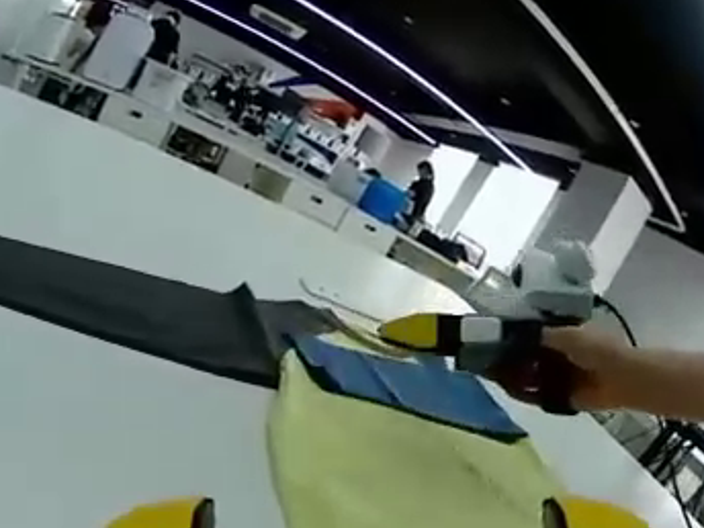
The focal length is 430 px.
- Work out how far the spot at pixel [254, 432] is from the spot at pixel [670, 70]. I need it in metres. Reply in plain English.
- The vector from the spot at pixel [254, 432] to the spot at pixel [670, 70] has a length of 3.42 m.
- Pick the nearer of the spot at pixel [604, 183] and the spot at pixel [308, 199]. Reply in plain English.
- Comparing the spot at pixel [604, 183] and the spot at pixel [308, 199], the smaller distance from the camera belongs to the spot at pixel [308, 199].
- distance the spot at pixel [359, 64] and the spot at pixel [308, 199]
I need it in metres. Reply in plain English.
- distance from the spot at pixel [359, 64] to the spot at pixel [308, 199] is roughly 4.16 m
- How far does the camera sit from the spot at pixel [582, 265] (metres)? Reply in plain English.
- The spot at pixel [582, 265] has a depth from the camera of 0.34 m.
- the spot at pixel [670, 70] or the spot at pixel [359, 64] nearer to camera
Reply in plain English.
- In the comparison between the spot at pixel [670, 70] and the spot at pixel [359, 64], the closer to the camera is the spot at pixel [670, 70].
